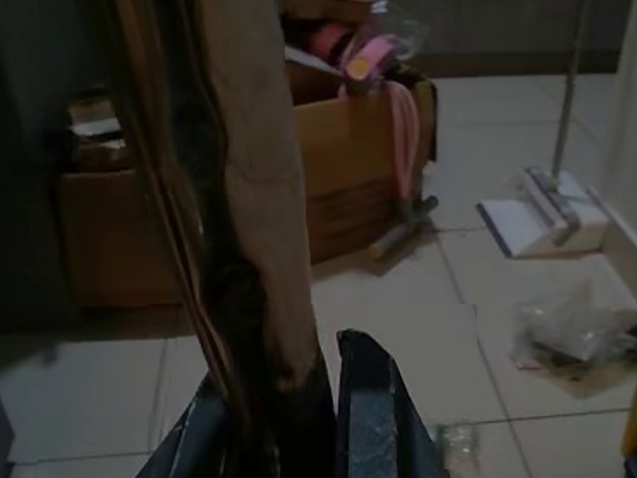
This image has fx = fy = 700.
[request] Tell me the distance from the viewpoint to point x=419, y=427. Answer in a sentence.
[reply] From where the picture was taken, point x=419, y=427 is about 7.7 centimetres away.
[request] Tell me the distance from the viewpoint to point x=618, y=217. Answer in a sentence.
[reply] From where the picture was taken, point x=618, y=217 is about 129.8 centimetres away.
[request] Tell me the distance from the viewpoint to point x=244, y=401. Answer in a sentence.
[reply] From where the picture was taken, point x=244, y=401 is about 7.4 centimetres away.
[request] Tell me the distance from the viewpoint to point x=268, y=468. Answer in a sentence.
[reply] From where the picture was taken, point x=268, y=468 is about 7.8 centimetres away.
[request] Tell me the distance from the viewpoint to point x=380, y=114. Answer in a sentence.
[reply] From where the picture was taken, point x=380, y=114 is about 125.5 centimetres away.
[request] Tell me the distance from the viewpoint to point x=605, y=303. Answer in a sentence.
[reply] From where the picture was taken, point x=605, y=303 is about 121.9 centimetres away.
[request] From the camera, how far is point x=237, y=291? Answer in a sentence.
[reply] From the lens, point x=237, y=291 is about 6.8 centimetres away.
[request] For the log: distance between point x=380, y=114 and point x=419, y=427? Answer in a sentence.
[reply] distance from point x=380, y=114 to point x=419, y=427 is roughly 120.7 centimetres
